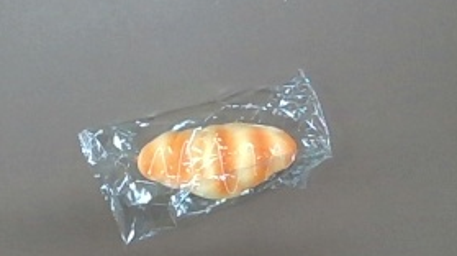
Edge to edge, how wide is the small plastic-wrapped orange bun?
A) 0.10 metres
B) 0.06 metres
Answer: B
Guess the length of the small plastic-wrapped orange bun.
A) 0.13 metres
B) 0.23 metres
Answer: A
